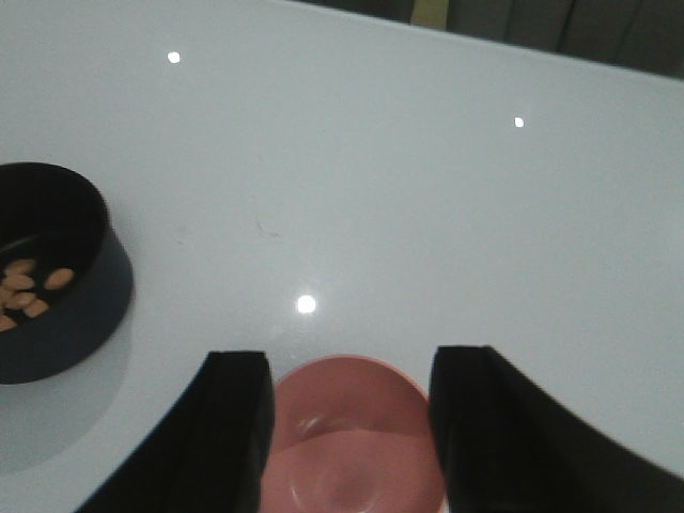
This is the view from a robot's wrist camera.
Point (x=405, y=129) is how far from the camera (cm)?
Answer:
62.1
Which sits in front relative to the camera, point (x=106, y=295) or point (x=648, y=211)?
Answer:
point (x=106, y=295)
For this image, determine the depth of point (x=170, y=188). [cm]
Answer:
56.1
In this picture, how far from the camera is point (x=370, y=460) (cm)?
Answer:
37.9
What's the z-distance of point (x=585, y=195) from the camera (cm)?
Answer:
56.0
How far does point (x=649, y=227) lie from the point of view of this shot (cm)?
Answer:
53.4
